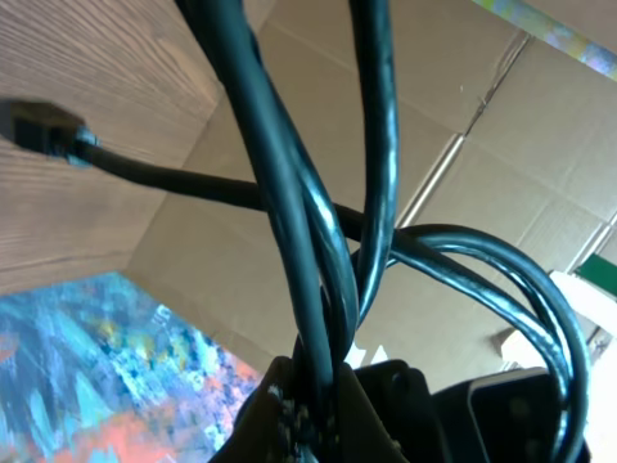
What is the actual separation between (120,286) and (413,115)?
0.698 m

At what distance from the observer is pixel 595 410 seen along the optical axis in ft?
2.444

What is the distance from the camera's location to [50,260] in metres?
0.649

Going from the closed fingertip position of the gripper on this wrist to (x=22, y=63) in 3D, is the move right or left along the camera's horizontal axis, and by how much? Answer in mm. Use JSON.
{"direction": "left", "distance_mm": 292}

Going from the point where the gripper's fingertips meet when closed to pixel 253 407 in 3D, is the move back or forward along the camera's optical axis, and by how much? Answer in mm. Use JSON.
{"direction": "back", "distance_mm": 26}

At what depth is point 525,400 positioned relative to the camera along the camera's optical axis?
0.190 meters

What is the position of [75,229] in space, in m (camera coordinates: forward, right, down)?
(0.659, -0.364, -0.003)

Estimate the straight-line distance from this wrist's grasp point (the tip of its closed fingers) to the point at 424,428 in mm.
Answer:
102

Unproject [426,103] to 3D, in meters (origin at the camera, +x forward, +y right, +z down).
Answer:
(0.766, 0.218, -0.237)

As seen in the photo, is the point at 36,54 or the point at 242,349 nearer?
the point at 36,54

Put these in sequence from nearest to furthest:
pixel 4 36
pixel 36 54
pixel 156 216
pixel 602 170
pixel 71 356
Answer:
pixel 4 36
pixel 36 54
pixel 602 170
pixel 156 216
pixel 71 356

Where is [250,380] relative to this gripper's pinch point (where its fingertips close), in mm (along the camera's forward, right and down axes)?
(771, -122, 273)

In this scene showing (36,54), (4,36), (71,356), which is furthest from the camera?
(71,356)

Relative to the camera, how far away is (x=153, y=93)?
63.6 cm

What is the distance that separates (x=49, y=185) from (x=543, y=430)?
0.604 m

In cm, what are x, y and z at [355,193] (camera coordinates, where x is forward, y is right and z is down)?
(79.3, 8.9, -7.2)

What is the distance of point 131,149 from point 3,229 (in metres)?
0.215

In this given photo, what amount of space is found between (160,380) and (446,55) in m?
0.869

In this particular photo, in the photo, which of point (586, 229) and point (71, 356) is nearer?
point (586, 229)

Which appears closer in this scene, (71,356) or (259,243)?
(259,243)

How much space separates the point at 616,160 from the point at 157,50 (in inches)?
30.76

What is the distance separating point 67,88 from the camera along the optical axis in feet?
1.622

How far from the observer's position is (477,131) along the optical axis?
2.477 feet

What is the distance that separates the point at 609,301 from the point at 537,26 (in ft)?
1.679

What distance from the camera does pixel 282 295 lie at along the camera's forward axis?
82.9 cm

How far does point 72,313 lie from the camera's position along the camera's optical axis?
0.928m

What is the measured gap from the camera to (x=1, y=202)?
0.507m
